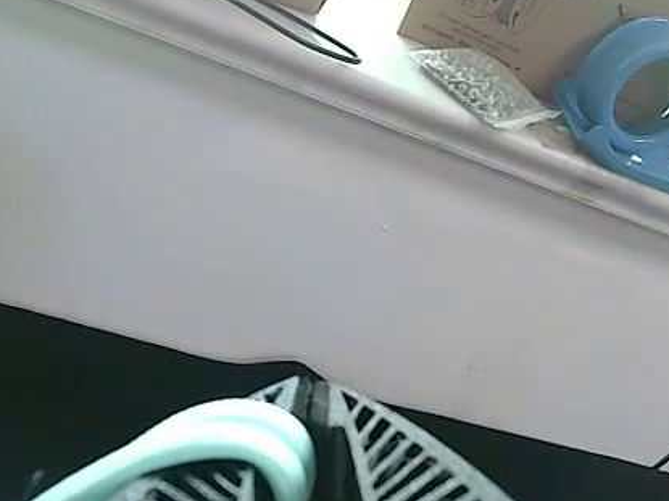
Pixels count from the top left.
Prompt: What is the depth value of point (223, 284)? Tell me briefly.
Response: Point (223, 284) has a depth from the camera of 549 millimetres.

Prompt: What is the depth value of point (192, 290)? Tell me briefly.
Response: Point (192, 290) has a depth from the camera of 553 millimetres.

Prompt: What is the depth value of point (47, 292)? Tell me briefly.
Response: Point (47, 292) has a depth from the camera of 555 millimetres.

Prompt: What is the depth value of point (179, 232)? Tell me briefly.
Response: Point (179, 232) has a depth from the camera of 525 millimetres.

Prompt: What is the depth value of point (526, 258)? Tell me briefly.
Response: Point (526, 258) has a depth from the camera of 513 millimetres.

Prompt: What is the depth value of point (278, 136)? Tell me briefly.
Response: Point (278, 136) has a depth from the camera of 477 millimetres.

